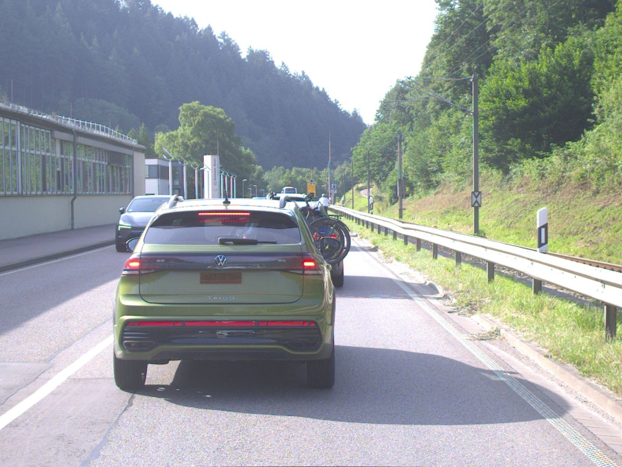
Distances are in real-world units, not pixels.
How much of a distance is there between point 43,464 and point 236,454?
1.14 meters

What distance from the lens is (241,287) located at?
30.8 feet

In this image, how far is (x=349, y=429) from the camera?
28.8 ft

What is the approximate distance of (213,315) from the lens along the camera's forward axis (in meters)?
9.51

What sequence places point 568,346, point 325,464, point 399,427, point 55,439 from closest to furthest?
1. point 325,464
2. point 55,439
3. point 399,427
4. point 568,346

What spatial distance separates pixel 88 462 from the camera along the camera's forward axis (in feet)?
25.0

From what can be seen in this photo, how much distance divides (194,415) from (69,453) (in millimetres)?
1590

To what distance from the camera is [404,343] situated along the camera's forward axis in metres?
13.9

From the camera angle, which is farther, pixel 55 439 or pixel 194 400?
pixel 194 400

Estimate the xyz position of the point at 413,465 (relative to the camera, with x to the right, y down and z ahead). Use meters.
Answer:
(0.58, 1.31, 7.61)

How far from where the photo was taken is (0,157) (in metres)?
39.8

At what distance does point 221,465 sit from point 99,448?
1359mm

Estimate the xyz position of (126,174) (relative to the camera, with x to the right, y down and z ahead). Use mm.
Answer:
(-9395, -2965, 67643)

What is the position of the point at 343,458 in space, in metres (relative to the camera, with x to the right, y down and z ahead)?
(0.19, 1.32, 7.84)

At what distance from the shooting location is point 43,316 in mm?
16782

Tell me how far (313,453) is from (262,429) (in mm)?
1051

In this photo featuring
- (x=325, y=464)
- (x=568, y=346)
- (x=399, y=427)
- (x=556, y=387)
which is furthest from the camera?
(x=568, y=346)

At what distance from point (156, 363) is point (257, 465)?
1939mm

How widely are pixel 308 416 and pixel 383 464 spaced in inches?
66.9

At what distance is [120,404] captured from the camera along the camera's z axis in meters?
9.66

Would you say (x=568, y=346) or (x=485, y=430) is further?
(x=568, y=346)

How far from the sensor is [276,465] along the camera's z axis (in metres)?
7.64

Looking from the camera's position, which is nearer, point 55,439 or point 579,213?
point 55,439
